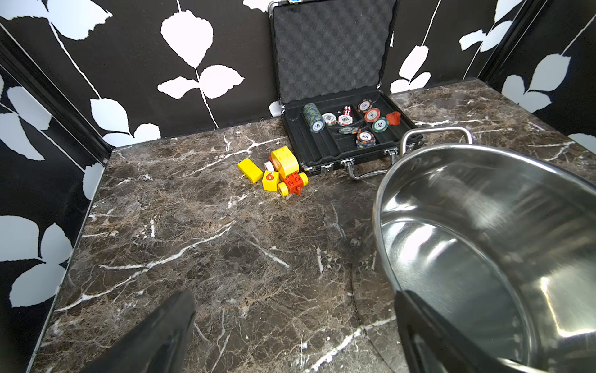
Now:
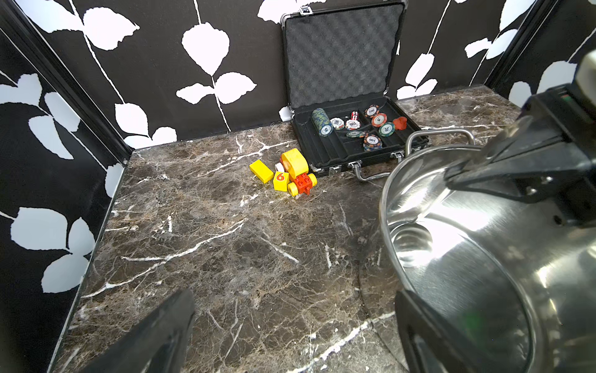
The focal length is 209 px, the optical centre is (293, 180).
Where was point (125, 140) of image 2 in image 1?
[104, 138]
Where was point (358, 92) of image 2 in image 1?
[351, 85]
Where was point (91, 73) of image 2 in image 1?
[60, 65]
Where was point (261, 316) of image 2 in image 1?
[250, 326]
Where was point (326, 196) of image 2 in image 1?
[318, 196]
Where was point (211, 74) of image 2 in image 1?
[195, 66]
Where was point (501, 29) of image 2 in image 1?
[496, 20]
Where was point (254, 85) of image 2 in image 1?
[242, 78]
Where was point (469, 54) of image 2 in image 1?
[464, 46]
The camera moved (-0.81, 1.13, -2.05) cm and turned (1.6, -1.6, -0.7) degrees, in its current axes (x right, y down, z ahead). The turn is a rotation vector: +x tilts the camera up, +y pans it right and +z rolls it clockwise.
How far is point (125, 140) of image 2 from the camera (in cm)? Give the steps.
Match in image 1: (104, 138)
Lens distortion: small
Without the rotation = (104, 138) rotated by (-1.6, 1.6, 0.7) degrees = (116, 143)
Shift in x = 116 − 125 = -9 px, too small to triangulate
Estimated depth ≈ 57.6 cm
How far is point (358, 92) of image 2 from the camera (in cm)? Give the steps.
Match in image 1: (351, 85)
Lens distortion: small
Without the rotation = (351, 85) rotated by (-1.6, 1.6, 0.7) degrees = (358, 92)
Shift in x = 358 − 358 = 0 px, too small to triangulate
Estimated depth ≈ 59.7 cm
